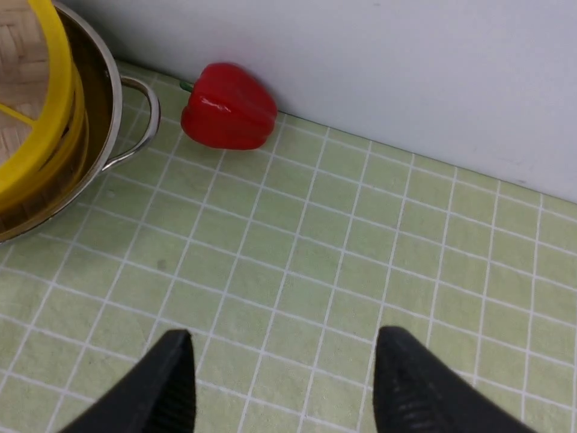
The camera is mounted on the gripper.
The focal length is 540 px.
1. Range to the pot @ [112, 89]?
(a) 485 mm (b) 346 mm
a
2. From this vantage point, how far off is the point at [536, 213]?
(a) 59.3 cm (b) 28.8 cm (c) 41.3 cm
a
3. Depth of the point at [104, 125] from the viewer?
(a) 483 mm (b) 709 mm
a
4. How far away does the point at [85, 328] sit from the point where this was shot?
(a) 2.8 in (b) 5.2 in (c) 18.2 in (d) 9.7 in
c
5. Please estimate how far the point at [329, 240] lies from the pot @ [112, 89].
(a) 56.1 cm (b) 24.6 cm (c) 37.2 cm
b
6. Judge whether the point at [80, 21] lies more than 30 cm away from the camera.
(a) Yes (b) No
a
